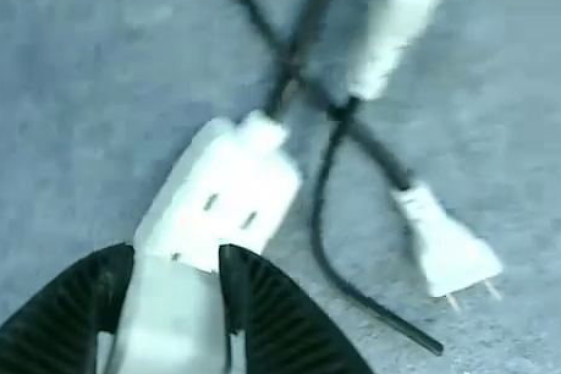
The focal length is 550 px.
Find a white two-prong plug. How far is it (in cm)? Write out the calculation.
Pixel: (454, 258)
Edge pixels: (414, 257), (473, 233)
Apparent size = sqrt((473 - 414)^2 + (257 - 233)^2) = 64 px
Real size: about 2.0 cm
Depth = focal length * real size / apparent size = 550 * 2.0 / 64 = 17.2 cm
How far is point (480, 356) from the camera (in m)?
0.22
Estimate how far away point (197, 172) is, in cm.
16.1
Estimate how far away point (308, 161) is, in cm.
17.1
